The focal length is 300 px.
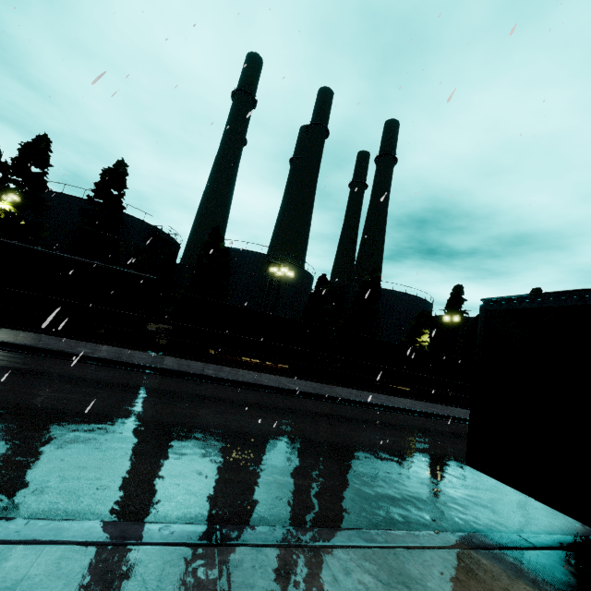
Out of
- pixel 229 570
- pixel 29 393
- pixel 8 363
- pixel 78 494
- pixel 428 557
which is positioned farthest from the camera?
pixel 8 363

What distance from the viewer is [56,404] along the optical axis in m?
6.85

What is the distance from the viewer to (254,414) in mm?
9773

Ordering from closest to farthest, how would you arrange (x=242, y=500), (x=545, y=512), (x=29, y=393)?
(x=242, y=500)
(x=545, y=512)
(x=29, y=393)

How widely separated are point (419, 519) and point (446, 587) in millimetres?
2100

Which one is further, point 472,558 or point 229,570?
point 472,558

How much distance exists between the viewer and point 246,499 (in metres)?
4.52

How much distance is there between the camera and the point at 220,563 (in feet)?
9.18

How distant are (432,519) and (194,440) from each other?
15.7 ft

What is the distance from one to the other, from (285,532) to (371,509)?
2.29 meters

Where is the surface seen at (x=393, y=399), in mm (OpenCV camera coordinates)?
(7010, 7405, 21062)

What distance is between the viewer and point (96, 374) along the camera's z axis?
1077 centimetres

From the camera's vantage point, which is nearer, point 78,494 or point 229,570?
point 229,570

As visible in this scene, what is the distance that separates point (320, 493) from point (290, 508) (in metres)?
0.89

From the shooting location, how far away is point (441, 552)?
3.71m

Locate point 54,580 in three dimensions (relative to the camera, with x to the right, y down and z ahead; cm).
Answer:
(-187, 221, 229)

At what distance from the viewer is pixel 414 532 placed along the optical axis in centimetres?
401

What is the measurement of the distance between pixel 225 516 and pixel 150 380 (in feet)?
29.5

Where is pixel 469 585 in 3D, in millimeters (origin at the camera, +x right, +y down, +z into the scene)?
(1890, 3154, 3209)

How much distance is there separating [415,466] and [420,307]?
41.7 meters

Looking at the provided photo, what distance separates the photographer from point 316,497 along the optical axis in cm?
503

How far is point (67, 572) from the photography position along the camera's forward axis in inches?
93.8

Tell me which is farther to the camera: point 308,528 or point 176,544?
point 308,528
